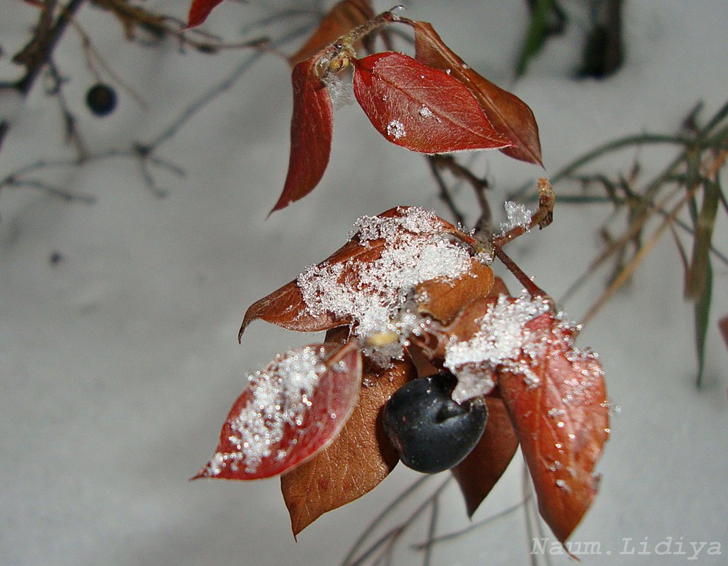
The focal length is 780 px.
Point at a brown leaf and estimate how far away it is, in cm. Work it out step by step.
Position in the image: (559, 421)
Edges: (548, 314), (567, 537)
Apparent span = sqrt((567 - 548)^2 + (537 - 314)^2) = 224 px
Physical span ≈ 1.8 cm
Depth = focal length * physical span / apparent span = 780 * 1.8 / 224 = 6.3 cm
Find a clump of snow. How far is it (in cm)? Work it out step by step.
Position in the image: (384, 272)
Edges: (310, 313), (445, 236)
Apparent span = sqrt((445 - 310)^2 + (313 - 236)^2) = 155 px
Physical span ≈ 1.3 cm
Depth = focal length * physical span / apparent span = 780 * 1.3 / 155 = 6.5 cm
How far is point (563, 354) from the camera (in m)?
0.06
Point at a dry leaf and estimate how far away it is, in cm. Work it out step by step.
Position in the image: (348, 454)
Edges: (294, 535), (411, 362)
Apparent span = sqrt((411 - 294)^2 + (535 - 362)^2) = 209 px
Physical span ≈ 1.8 cm
Depth = focal length * physical span / apparent span = 780 * 1.8 / 209 = 6.7 cm
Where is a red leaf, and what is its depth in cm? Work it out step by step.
Position in the image: (349, 270)
Edges: (238, 338), (435, 215)
Apparent span = sqrt((435 - 238)^2 + (338 - 215)^2) = 232 px
Physical span ≈ 2.0 cm
Depth = focal length * physical span / apparent span = 780 * 2.0 / 232 = 6.7 cm
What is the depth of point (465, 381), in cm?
6.6
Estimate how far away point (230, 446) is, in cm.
6.2
